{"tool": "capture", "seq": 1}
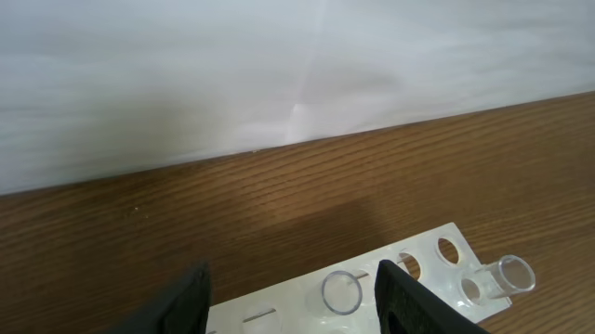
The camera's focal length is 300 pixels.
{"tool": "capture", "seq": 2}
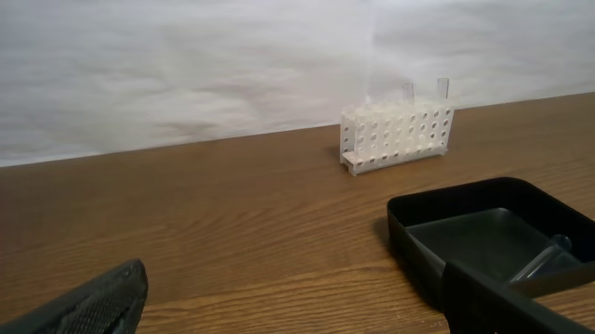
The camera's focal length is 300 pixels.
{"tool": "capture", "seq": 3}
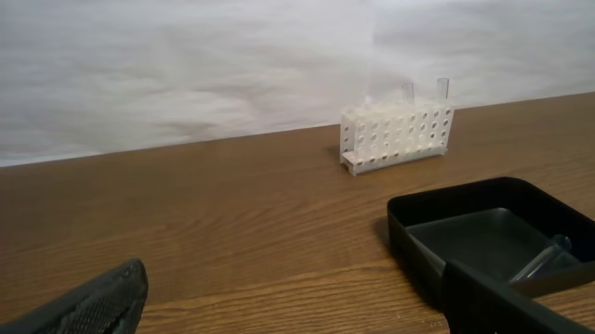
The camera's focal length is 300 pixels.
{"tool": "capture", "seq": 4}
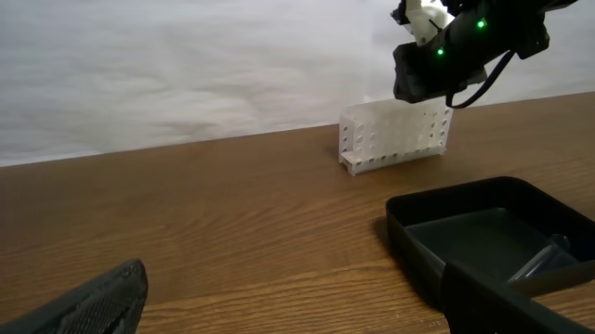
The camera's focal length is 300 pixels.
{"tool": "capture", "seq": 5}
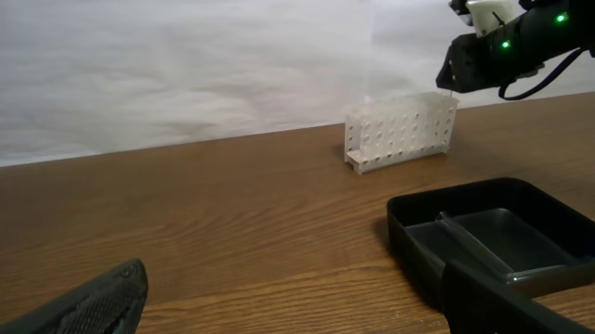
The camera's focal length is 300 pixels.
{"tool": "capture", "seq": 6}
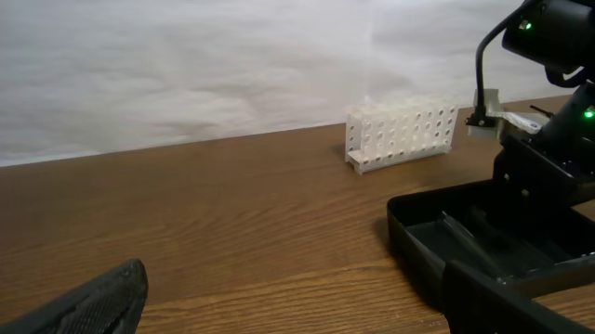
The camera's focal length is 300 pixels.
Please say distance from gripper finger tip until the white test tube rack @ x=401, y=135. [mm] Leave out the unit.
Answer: 431
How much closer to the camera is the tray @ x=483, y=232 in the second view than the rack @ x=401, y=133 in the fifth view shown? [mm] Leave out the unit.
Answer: 127
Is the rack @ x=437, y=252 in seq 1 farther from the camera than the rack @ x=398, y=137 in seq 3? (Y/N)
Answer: N.
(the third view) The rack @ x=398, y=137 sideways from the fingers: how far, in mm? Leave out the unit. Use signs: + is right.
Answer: +146
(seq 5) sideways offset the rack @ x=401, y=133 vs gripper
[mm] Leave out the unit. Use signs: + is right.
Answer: +152
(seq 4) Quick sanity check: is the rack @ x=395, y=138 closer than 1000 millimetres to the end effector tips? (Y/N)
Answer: Y.
